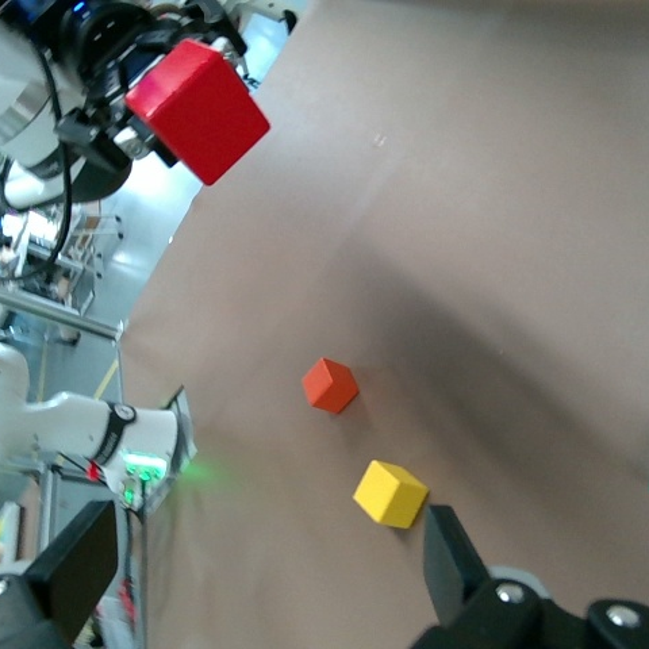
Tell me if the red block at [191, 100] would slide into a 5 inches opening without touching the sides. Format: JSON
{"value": true}
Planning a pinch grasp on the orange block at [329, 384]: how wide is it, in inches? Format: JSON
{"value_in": 2.6}
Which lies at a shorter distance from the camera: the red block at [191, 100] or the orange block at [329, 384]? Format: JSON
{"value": "red block"}
